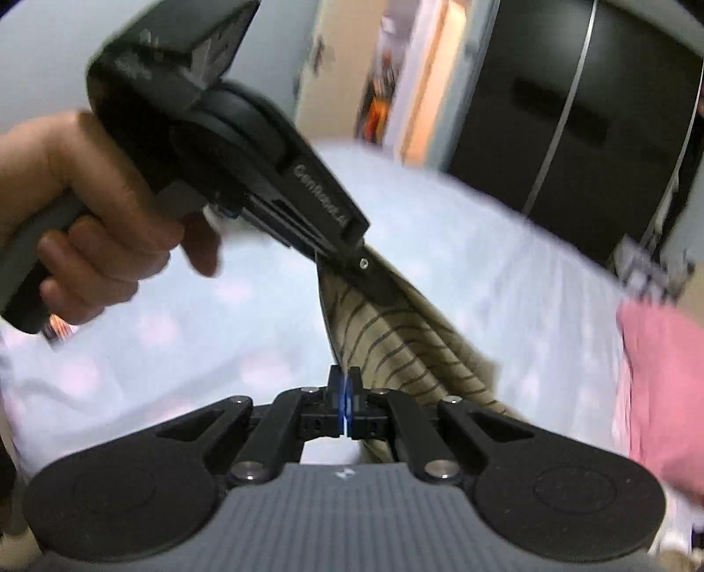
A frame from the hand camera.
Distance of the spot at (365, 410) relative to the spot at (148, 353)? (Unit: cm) 38 centimeters.
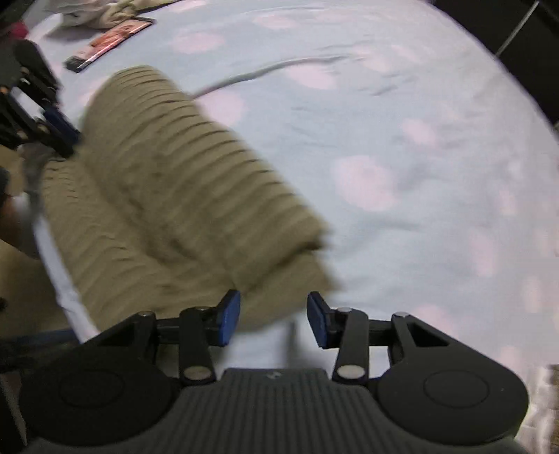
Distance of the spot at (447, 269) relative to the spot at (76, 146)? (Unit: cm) 43 centimeters.
